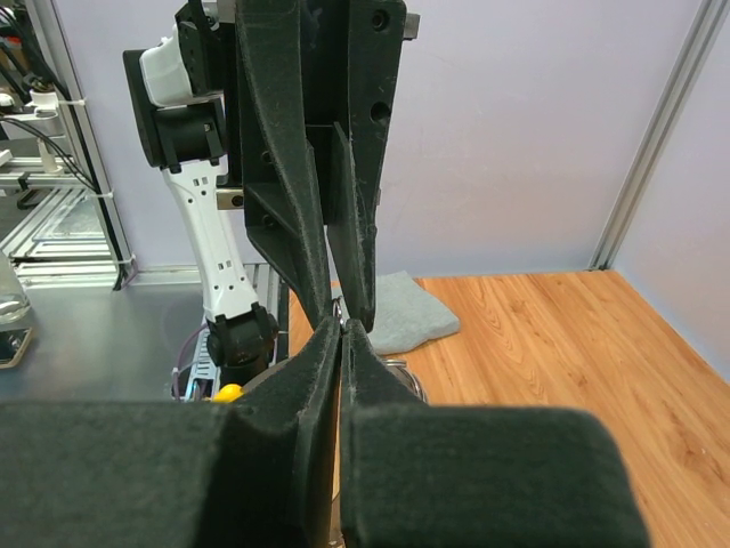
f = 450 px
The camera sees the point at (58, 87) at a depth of 657 mm.
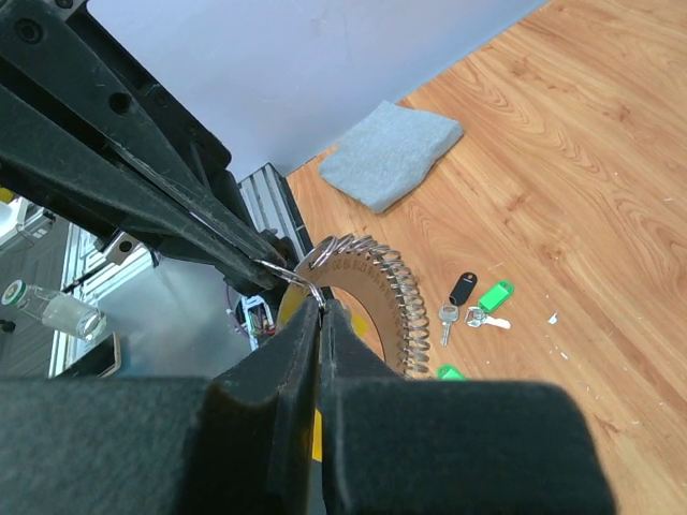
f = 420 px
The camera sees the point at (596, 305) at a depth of 452 mm.
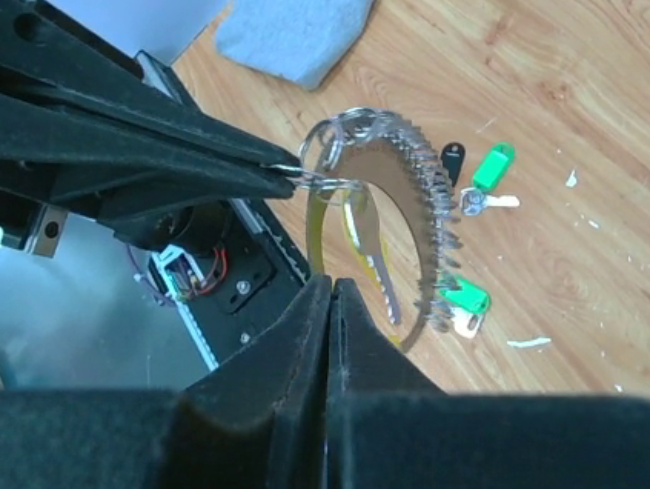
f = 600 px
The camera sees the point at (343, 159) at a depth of 194 mm.
